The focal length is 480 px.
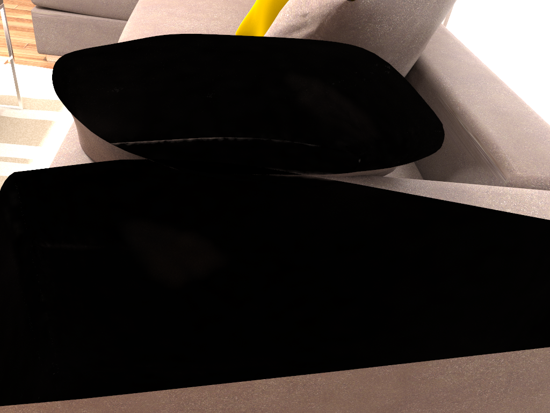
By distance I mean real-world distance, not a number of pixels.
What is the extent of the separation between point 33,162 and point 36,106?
1.65ft

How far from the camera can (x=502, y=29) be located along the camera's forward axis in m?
1.90

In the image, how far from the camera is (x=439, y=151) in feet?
4.22

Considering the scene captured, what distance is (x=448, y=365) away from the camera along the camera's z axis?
88cm

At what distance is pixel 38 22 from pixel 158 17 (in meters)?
1.06

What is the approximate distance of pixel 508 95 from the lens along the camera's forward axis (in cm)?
134

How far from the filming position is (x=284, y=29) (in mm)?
1096

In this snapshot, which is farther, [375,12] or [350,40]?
[350,40]

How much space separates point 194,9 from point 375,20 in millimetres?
1322

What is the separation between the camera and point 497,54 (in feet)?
6.30

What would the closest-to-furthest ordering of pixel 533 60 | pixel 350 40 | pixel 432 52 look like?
pixel 350 40
pixel 432 52
pixel 533 60

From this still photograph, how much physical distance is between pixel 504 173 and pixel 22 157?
1864 mm

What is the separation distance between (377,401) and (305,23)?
0.81 metres

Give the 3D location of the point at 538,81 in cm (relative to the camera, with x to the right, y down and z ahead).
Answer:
(92, -44, 166)

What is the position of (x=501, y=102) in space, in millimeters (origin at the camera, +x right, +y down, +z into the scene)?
(611, -281, 1286)

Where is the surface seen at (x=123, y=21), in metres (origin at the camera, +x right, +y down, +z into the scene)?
(-0.85, -1.03, 2.67)

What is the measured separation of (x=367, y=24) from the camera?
995 mm

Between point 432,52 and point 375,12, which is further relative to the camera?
point 432,52

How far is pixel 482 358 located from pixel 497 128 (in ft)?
1.85

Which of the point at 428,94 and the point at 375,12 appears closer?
the point at 375,12

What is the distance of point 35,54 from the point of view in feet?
9.36

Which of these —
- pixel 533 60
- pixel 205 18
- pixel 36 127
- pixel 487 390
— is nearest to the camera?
pixel 487 390

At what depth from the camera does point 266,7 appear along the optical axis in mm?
1603
